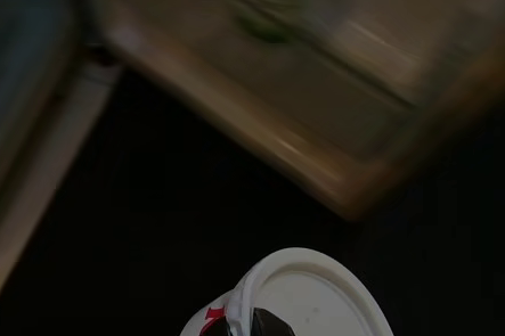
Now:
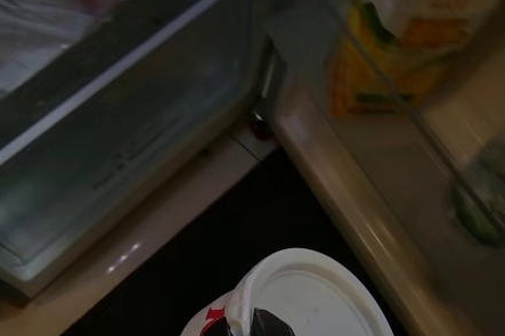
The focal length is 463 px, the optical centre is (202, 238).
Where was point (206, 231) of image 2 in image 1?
[87, 171]
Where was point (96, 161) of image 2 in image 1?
out of view
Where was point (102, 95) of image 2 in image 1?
out of view
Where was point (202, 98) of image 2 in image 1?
[22, 41]
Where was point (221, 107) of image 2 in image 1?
[48, 45]
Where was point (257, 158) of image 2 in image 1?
[108, 84]
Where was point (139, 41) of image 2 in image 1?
out of view
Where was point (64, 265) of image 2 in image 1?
out of view
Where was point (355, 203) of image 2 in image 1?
[205, 85]
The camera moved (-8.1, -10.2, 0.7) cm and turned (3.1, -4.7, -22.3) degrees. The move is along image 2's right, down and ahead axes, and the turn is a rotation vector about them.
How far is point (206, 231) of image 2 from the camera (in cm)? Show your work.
Match in image 1: (87, 171)
Lens distortion: small
Without the rotation = (87, 171) rotated by (-3.1, 4.7, 22.3) degrees = (155, 166)
Shift in y = 166 − 231 = -65 px
Pixels from centre = 166 − 238 = -72 px
Depth = (focal length × move down − pixels from centre × move ahead) / shift = (463 × (-10.2) − (-72) × 0.7) / (-65) = (-4722.6 − (-50.4)) / (-65) = -4672.2 / (-65) = 71.9 cm
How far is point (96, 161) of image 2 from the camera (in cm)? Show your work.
Match in image 1: out of view, so can't triangulate
Depth ≈ 59.2 cm
